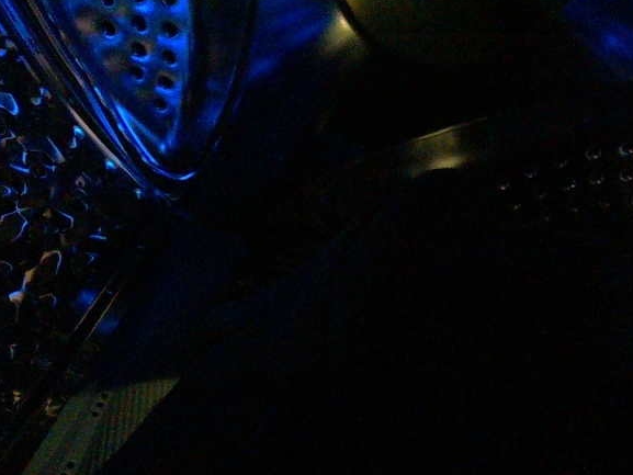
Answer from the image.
From where the picture was taken, pixel (x=123, y=14) is about 27.3 centimetres away.
The estimated distance from pixel (x=130, y=253) to pixel (x=123, y=14) is 16.3 centimetres.
The straight-line distance between pixel (x=40, y=318) and pixel (x=201, y=56) is 19.4 centimetres.
The distance from the camera to pixel (x=76, y=203) is 29.7 centimetres.
